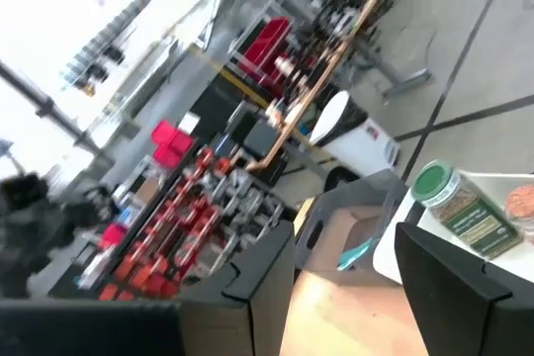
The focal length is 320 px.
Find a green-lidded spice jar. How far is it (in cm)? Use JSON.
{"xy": [444, 191], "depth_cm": 27.5}
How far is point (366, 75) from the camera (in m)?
3.92
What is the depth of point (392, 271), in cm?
32.3
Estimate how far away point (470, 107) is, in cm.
201.5
